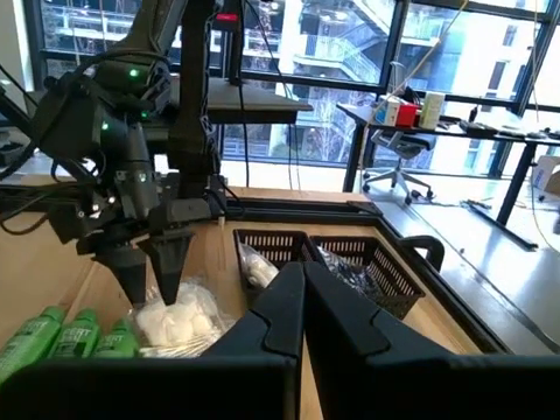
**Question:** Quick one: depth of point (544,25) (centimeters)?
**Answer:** about 363.0 cm

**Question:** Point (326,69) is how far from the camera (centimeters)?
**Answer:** about 352.1 cm

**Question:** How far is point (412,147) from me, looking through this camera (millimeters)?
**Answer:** about 3448 mm

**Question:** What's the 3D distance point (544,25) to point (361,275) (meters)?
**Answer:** about 4.323 m

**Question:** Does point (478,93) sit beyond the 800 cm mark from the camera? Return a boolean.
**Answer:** false

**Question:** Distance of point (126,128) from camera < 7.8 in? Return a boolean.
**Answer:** false

